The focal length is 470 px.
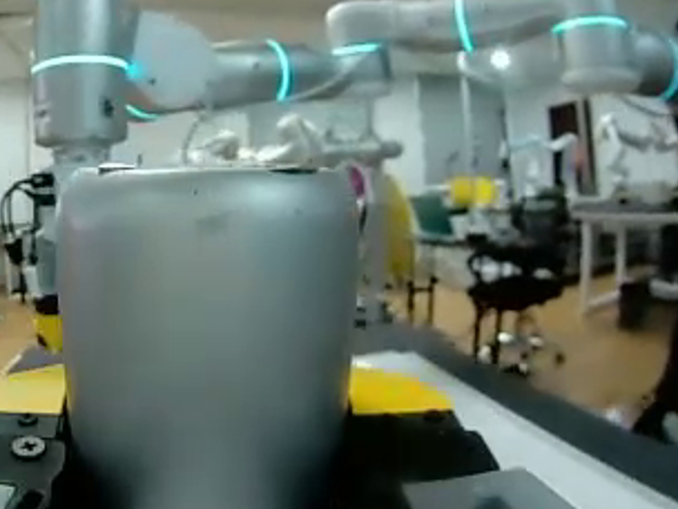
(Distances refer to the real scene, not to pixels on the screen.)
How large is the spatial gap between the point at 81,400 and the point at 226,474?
2.7cm

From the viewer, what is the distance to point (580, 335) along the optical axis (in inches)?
112.02

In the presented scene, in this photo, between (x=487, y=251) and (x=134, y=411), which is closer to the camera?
(x=134, y=411)

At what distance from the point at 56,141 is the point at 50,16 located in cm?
12.5

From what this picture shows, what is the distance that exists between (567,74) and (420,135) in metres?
4.922

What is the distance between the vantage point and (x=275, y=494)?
0.074m

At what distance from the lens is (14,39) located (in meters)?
3.153

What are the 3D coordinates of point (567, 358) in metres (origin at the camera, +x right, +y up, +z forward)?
(1.382, -0.655, 2.548)

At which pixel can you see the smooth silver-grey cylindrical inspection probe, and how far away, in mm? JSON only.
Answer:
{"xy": [206, 329], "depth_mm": 65}

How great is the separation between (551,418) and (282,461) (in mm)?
489

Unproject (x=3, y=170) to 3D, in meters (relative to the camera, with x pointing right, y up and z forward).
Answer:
(-3.162, 0.706, 3.625)

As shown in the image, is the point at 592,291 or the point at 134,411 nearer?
the point at 134,411

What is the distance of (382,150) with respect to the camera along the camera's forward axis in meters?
2.099

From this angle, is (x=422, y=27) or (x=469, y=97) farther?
(x=469, y=97)

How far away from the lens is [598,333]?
9.275 ft

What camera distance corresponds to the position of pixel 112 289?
0.063m

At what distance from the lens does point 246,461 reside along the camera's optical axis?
0.232 ft

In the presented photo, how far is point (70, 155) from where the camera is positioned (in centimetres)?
37.6
